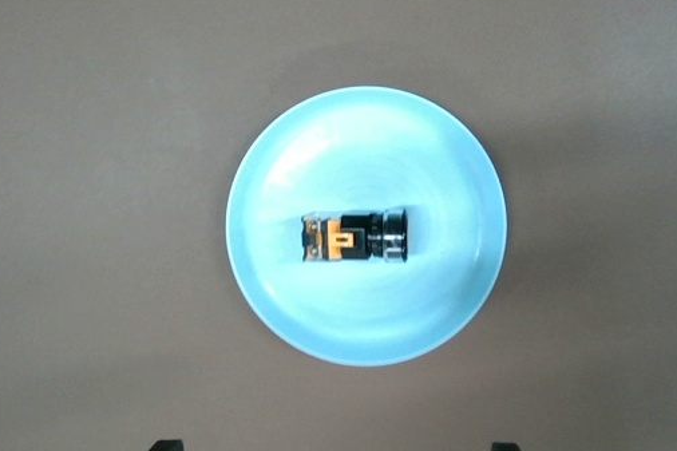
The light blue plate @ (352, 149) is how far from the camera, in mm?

343 mm

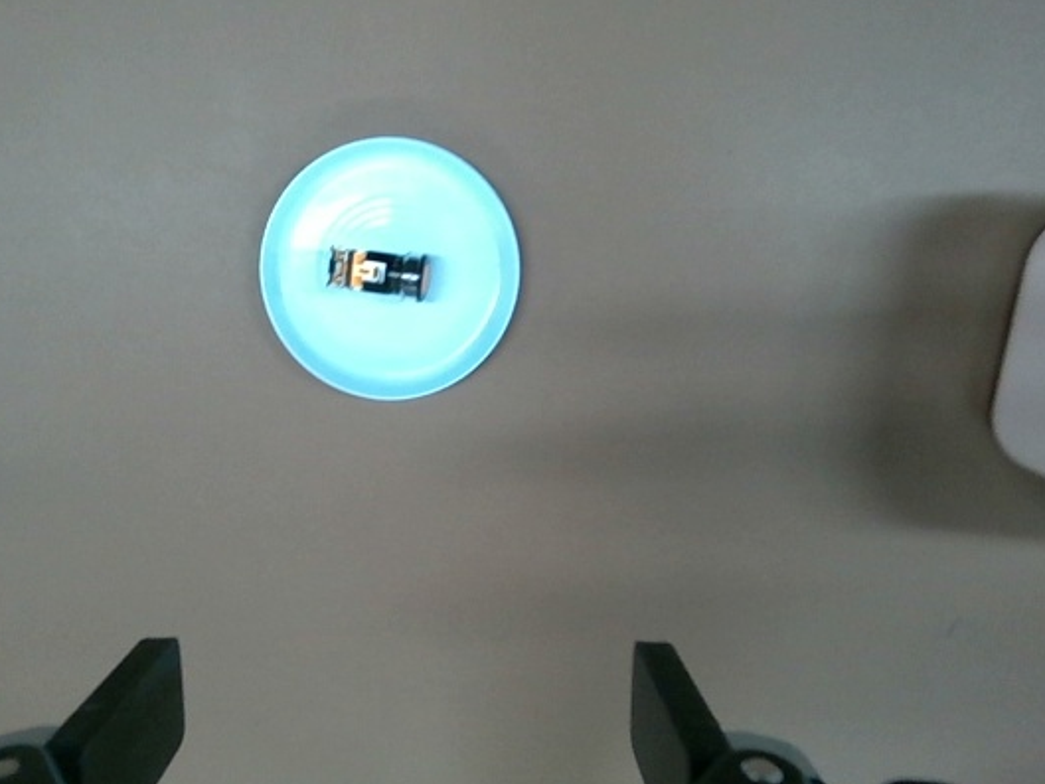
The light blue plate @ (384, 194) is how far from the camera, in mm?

550 mm

